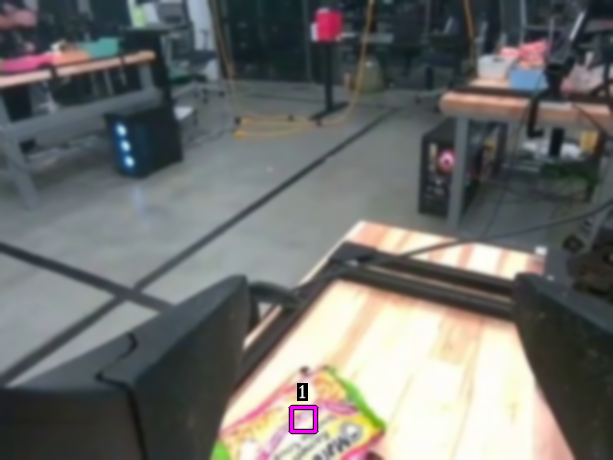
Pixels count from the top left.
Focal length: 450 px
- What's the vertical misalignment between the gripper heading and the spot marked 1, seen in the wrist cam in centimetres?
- 27.7 centimeters down
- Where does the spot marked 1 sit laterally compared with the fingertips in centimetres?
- 5.3 centimeters to the left
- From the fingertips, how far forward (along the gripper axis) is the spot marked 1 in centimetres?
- approx. 24.1 centimeters
